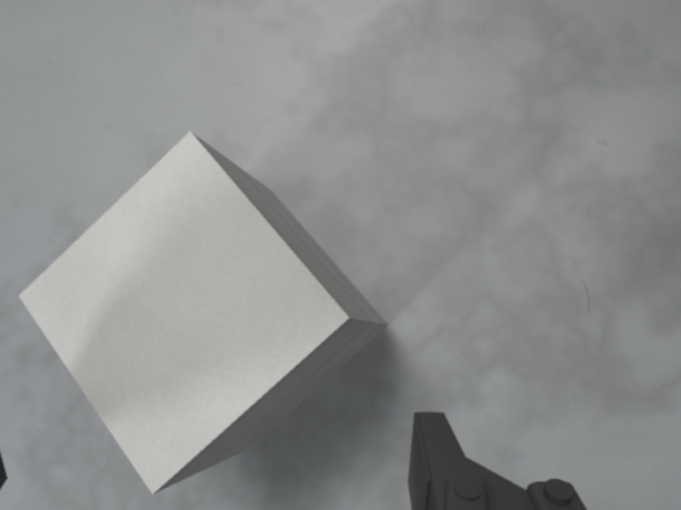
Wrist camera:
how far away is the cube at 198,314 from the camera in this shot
Roughly 0.129 m from the viewpoint.
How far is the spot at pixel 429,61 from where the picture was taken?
Close to 0.184 m.
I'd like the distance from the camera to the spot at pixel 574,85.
The spot at pixel 574,85 sits about 0.173 m away.
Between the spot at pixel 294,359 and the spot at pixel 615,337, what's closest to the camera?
The spot at pixel 294,359, I think.
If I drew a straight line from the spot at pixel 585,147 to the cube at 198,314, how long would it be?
0.116 m
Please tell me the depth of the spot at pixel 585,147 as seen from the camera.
That's 0.170 m.
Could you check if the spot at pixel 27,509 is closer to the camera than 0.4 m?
yes
